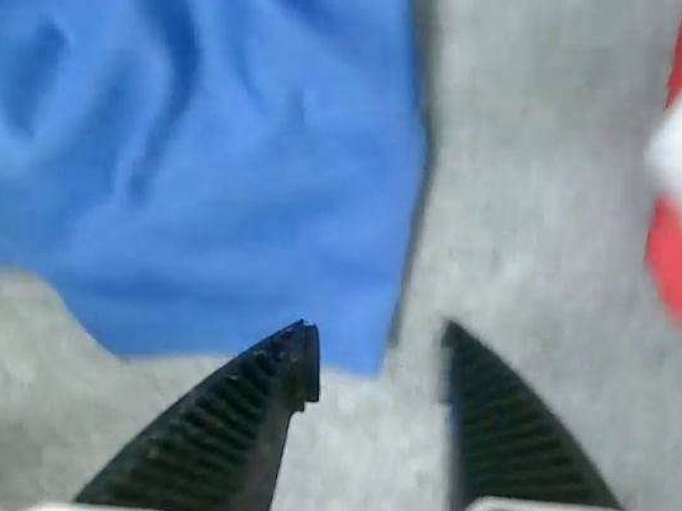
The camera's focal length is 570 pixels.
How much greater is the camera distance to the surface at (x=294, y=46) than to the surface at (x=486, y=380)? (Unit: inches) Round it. 2 inches
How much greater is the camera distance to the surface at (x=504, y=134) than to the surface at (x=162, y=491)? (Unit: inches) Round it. 3 inches
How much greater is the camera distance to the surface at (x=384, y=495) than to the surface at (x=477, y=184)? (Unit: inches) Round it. 3 inches
